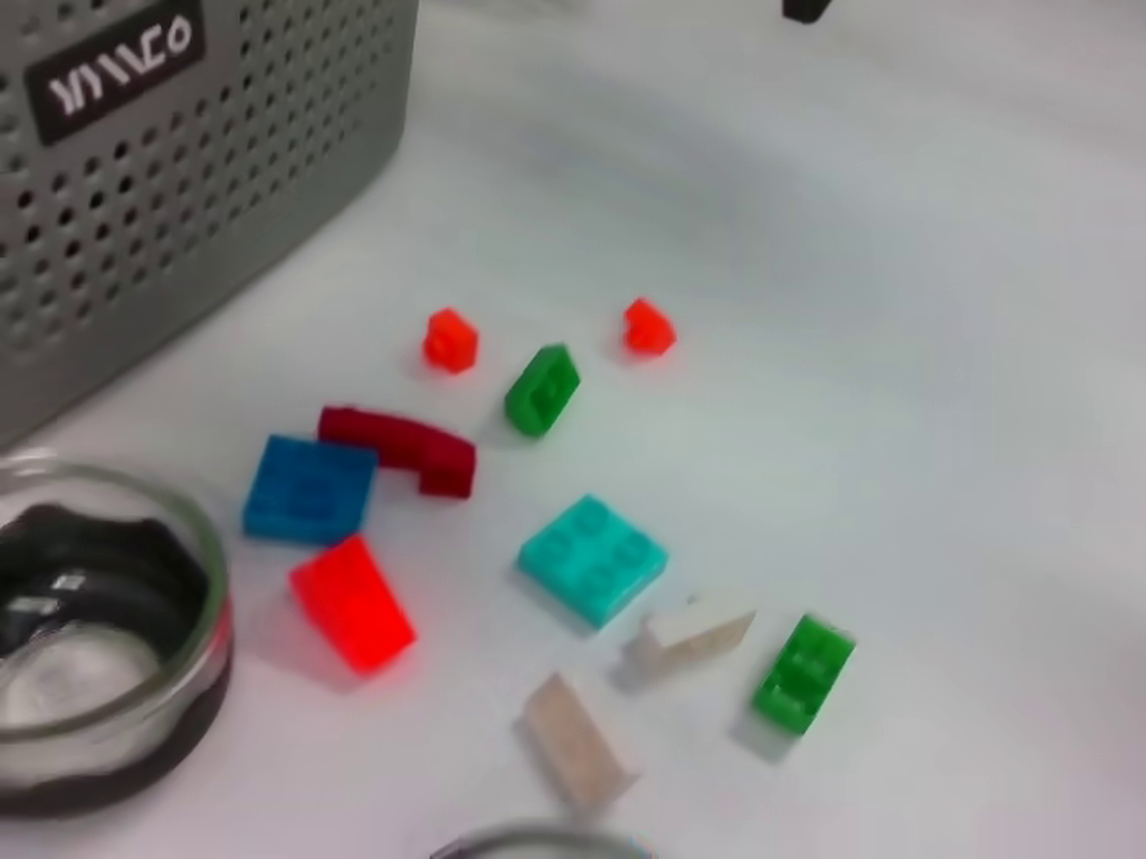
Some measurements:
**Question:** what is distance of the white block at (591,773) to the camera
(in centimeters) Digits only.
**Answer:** 27

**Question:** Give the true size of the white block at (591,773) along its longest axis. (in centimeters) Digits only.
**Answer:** 3

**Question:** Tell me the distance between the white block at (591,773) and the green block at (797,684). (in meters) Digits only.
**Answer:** 0.06

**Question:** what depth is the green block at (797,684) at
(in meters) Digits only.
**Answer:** 0.29

